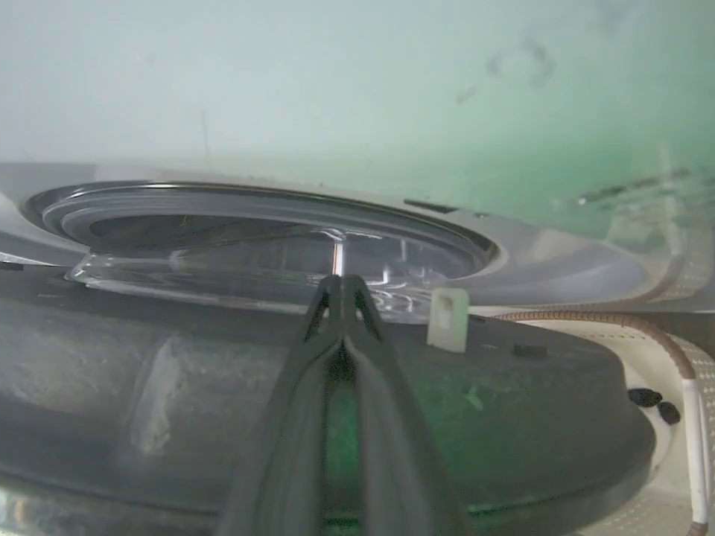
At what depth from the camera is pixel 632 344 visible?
384 mm

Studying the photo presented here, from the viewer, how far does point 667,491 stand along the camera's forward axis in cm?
40.0

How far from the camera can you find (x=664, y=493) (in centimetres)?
40.1

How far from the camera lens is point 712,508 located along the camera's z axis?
293mm

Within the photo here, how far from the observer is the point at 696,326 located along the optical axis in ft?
1.397

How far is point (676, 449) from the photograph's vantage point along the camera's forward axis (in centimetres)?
40.3
